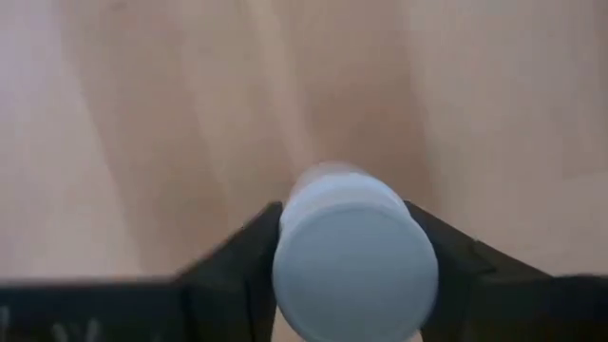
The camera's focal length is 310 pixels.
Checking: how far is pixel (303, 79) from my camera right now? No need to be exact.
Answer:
Approx. 0.13 m.
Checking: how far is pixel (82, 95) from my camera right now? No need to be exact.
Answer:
Approx. 0.14 m.
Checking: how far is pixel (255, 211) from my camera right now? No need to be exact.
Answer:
Approx. 0.14 m.
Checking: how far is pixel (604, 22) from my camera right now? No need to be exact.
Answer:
Approx. 0.12 m.
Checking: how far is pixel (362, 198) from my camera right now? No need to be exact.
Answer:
Approx. 0.07 m.
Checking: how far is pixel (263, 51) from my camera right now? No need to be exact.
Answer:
Approx. 0.13 m.
